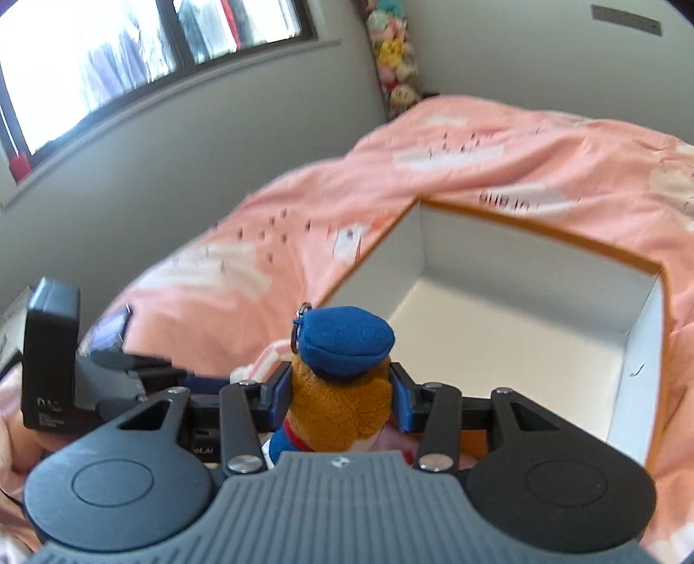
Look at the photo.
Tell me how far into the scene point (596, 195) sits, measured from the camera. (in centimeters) That's 39.0 centimeters.
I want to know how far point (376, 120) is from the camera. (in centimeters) Depth: 200.3 centimeters.
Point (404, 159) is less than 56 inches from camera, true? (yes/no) Yes.
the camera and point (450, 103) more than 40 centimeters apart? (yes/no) Yes.
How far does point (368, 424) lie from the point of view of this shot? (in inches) The camera is 4.7 inches from point (368, 424).
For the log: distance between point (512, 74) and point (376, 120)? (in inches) Just about 38.7 inches.
